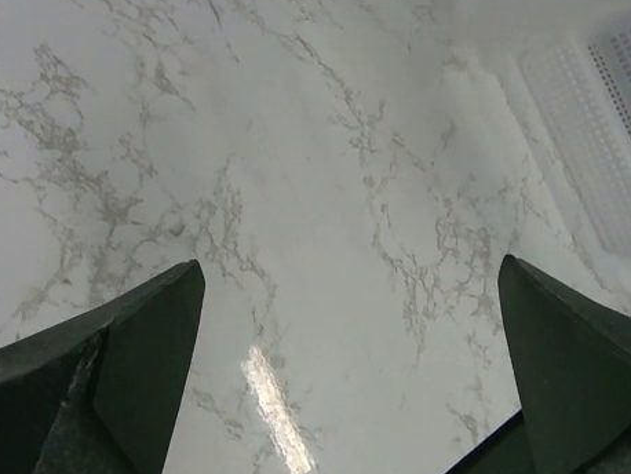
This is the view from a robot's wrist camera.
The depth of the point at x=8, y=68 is 0.424 m.
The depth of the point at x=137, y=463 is 0.109 m.
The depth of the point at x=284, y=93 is 0.517 m.
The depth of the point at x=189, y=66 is 0.483 m.
